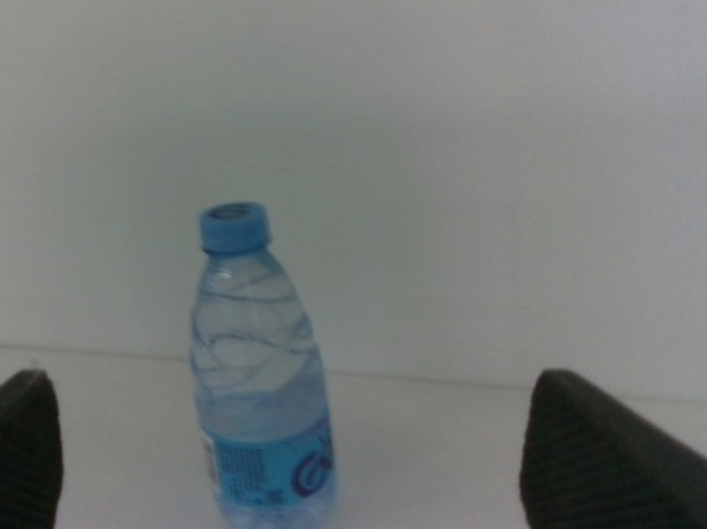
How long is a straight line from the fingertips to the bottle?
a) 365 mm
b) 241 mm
b)
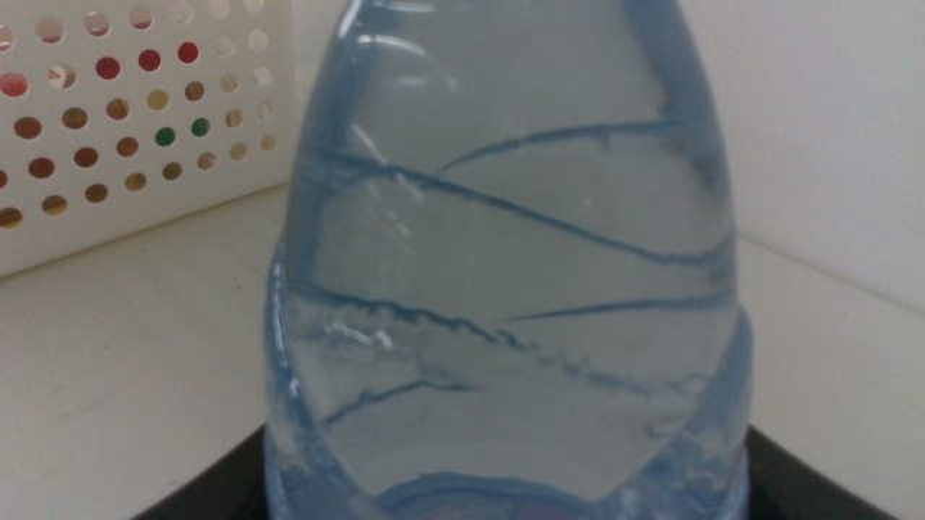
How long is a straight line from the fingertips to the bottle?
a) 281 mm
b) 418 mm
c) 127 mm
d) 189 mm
d)
